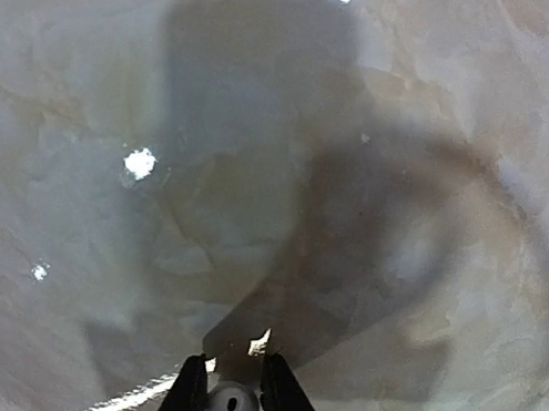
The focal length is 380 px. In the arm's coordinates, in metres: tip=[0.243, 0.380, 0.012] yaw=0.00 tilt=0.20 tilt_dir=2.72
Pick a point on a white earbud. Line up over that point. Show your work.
White earbud: at (232, 410)
Where the gripper would land: (234, 371)
Gap right in the picture ≈ 0.000 m
Gap up in the picture ≈ -0.009 m
Picture right, in the arm's axes = (cos(yaw), sin(yaw)) = (cos(0.00), sin(0.00)) = (1.000, 0.000)
Picture up, in the arm's axes = (-sin(yaw), cos(yaw)) = (0.000, 1.000)
Move = gap right × picture right + gap up × picture up = 0.000 × (1.000, 0.000) + (-0.009) × (0.000, 1.000) = (0.000, -0.009) m
New position = tip + move = (0.243, 0.380) + (0.000, -0.009) = (0.243, 0.371) m
Length of the move = √(0.000² + (-0.009)²) = 0.009 m
Lined up to begin with (within 0.02 m)? 0.009 < 0.02, so yes
